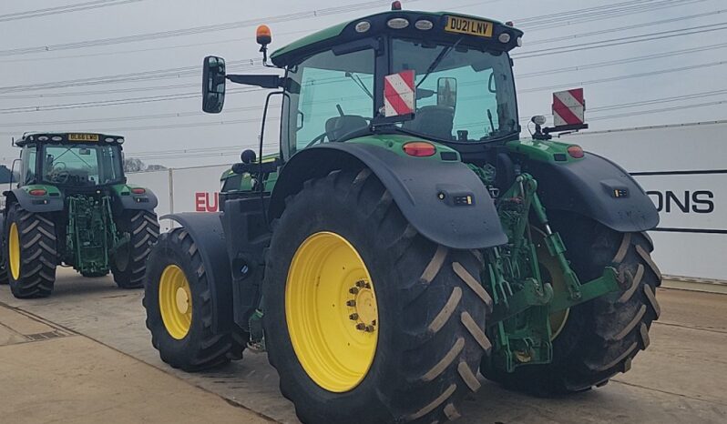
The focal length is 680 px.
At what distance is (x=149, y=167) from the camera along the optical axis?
25188mm

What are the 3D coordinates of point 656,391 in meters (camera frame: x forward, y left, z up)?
(4.64, -1.99, -1.22)

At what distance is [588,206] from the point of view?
13.5ft

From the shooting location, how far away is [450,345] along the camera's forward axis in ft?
10.5

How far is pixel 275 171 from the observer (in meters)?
5.17

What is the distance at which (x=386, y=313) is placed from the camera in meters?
3.32

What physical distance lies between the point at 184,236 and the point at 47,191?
5.18m

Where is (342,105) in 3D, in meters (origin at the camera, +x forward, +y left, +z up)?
(4.43, 0.14, 0.69)

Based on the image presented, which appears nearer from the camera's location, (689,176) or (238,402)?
(238,402)

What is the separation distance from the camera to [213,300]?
198 inches

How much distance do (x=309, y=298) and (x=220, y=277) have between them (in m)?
1.29

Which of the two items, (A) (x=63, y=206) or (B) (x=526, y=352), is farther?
(A) (x=63, y=206)

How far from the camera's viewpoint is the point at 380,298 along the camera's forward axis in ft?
11.1

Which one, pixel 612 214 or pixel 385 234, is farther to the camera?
pixel 612 214

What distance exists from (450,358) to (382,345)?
1.16ft

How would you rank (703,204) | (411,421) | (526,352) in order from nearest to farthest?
(411,421) → (526,352) → (703,204)

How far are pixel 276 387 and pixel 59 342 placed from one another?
274cm

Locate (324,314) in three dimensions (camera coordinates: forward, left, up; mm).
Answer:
(4055, 230, -608)

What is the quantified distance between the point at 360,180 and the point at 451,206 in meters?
0.52

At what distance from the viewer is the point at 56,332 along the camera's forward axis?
22.7 feet

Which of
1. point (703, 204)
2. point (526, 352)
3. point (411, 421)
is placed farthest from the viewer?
point (703, 204)

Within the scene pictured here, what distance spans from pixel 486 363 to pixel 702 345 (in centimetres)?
262

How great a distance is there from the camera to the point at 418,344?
3.18 meters
